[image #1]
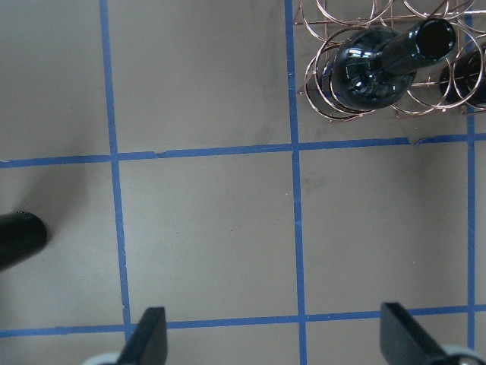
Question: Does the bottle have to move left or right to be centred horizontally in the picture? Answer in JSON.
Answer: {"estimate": "left"}

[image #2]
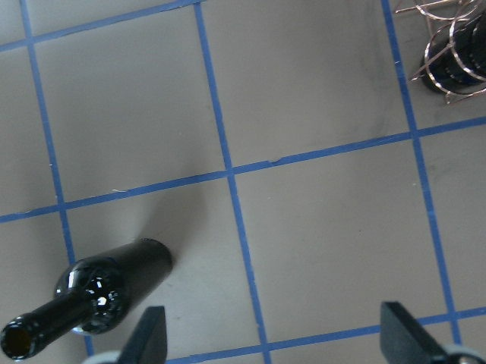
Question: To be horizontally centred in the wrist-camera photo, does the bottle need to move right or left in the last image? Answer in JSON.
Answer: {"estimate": "right"}

